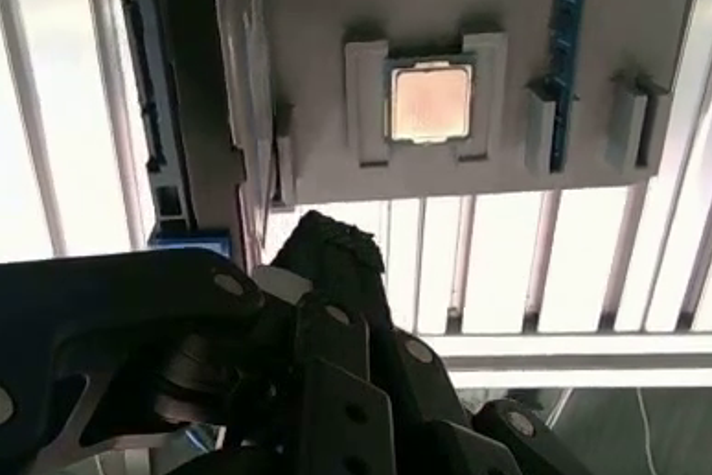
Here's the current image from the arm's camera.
The camera sees the processor chip at pixel <427, 91> at a depth of 0.299 meters.
The real width of the processor chip at pixel <427, 91> is roughly 0.033 meters.
